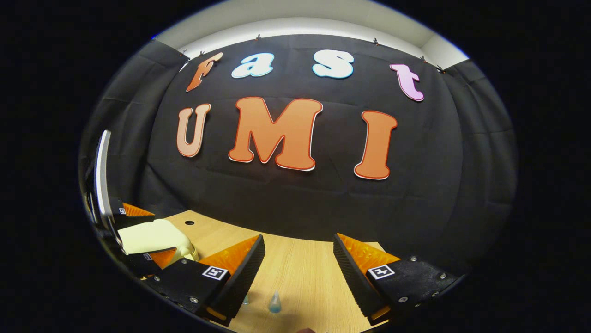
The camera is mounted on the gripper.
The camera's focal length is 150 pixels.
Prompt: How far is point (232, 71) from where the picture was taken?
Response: 0.536 meters

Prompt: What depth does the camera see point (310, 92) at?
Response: 0.498 meters

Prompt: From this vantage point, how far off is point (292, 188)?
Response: 0.563 meters

